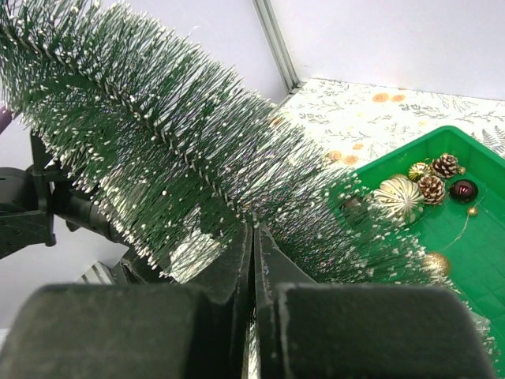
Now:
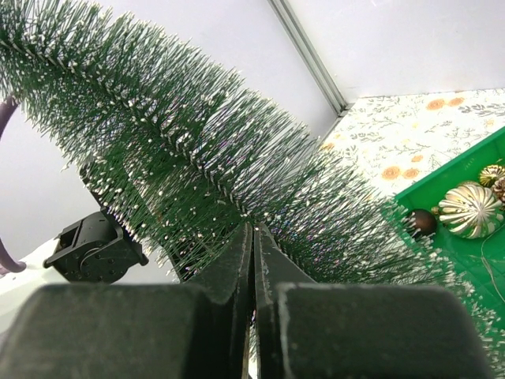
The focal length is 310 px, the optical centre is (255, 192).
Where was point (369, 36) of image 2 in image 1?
[332, 18]
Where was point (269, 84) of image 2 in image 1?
[225, 46]
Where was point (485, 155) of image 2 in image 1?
[416, 152]
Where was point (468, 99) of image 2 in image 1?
[408, 97]
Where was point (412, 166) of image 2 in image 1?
[352, 153]
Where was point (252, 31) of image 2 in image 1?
out of view
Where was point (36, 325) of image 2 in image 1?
on the gripper
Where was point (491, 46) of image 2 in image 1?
[435, 53]
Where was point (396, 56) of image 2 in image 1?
[353, 43]
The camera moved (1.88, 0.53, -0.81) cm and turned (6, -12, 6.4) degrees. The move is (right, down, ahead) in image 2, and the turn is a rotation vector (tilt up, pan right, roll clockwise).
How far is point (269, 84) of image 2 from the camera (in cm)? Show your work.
In image 1: (225, 46)
Lens distortion: small
With the camera's turn undone = (225, 46) rotated by (-6, 12, -6.4) degrees = (276, 85)
Shift in x = 276 − 269 = 7 px, too small to triangulate
Depth by eye ≈ 80.6 cm
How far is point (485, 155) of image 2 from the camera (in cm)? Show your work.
In image 1: (416, 152)
Lens distortion: small
With the camera's turn undone = (416, 152) rotated by (-6, 12, -6.4) degrees = (502, 157)
Shift in x = 502 − 485 = 17 px
Pixels from centre = 502 − 255 = 247 px
Depth = (focal length × move right − pixels from centre × move ahead) / shift = (310 × 1.88 − 247 × (-0.81)) / 17 = (582.8 − (-200.07)) / 17 = 782.87 / 17 = 46.1 cm
